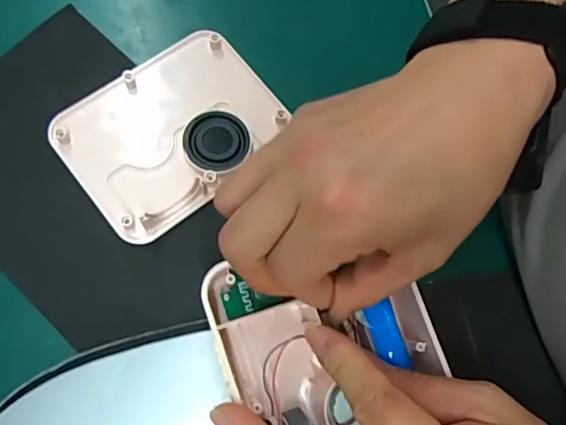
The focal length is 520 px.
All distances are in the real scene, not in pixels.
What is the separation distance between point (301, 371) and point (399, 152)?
13.6 centimetres

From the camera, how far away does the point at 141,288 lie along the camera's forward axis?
30.1cm

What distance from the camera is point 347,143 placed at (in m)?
0.195

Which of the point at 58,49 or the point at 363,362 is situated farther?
the point at 58,49

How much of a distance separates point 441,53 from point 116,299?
21.4cm

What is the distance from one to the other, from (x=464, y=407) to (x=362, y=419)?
0.152 feet

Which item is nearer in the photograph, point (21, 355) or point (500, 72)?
point (500, 72)

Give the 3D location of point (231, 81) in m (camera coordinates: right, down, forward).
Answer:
(-0.033, -0.083, 0.329)

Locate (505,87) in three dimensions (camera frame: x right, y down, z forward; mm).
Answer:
(88, -49, 206)

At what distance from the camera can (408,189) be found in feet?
0.620

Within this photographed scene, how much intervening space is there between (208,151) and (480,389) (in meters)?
0.190

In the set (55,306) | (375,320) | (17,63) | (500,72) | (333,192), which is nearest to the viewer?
(333,192)

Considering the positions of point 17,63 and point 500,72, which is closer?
point 500,72

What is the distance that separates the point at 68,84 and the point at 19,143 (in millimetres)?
47

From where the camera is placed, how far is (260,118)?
0.323 meters

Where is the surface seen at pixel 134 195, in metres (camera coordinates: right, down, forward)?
(-0.086, -0.010, 0.299)

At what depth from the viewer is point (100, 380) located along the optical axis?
283 millimetres

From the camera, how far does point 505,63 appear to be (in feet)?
0.683

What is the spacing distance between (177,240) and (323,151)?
0.149m

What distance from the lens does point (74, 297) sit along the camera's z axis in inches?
11.39

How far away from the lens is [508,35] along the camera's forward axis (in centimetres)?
21.0

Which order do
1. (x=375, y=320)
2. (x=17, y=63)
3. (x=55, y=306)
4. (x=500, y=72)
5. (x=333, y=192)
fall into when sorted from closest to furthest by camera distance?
(x=333, y=192), (x=500, y=72), (x=375, y=320), (x=55, y=306), (x=17, y=63)

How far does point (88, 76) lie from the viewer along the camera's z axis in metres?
0.321
